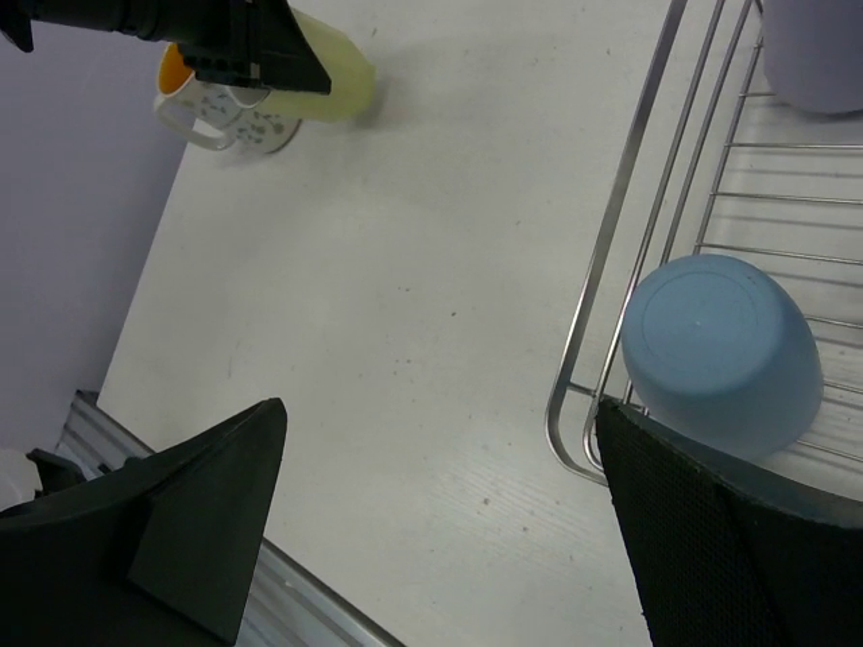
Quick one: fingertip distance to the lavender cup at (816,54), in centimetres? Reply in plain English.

Distance is 23.7 cm.

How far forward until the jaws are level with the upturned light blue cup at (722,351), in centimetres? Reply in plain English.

I'd say 2.5 cm.

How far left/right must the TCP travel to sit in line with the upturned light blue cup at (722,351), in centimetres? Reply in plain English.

9.4 cm right, roughly.

